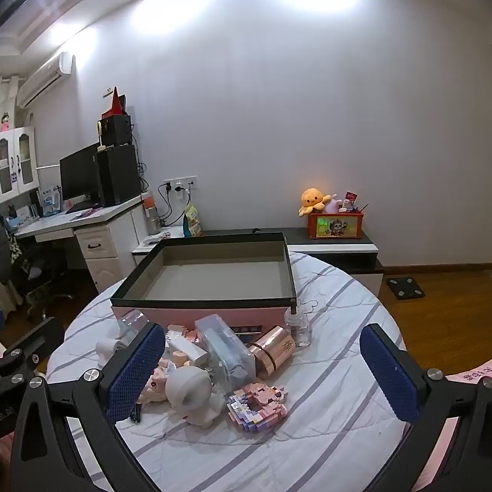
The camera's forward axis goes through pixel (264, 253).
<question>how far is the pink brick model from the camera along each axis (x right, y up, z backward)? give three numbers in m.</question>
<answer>(-0.005, -0.151, -0.205)</answer>
